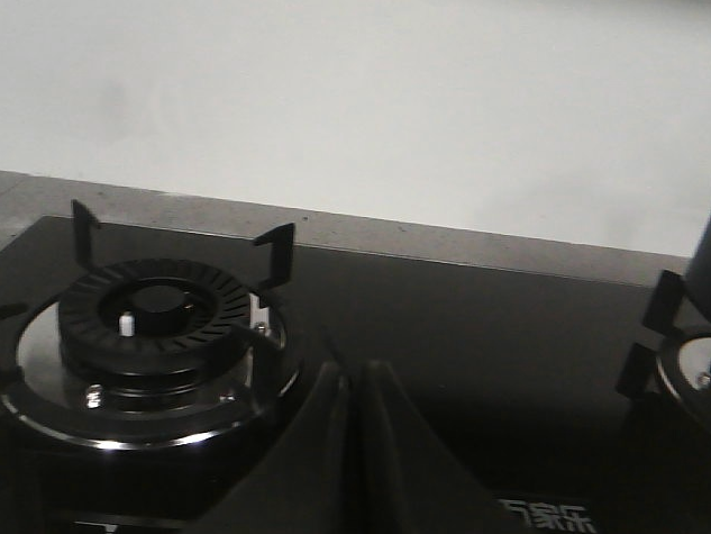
The depth of point [193, 87] is 20.8 inches.
In camera coordinates, point [499, 472] has a depth of 11.9 inches.
Relative to the camera, point [325, 218] is deeper than point [670, 313] by 6.1 inches.
Between point [374, 498] and point [462, 218], the object deeper in the scene is point [462, 218].
From the look of it, point [266, 184] is 22.7 inches from the camera.
Going straight from point [266, 184] to point [499, 472] covers 14.8 inches.
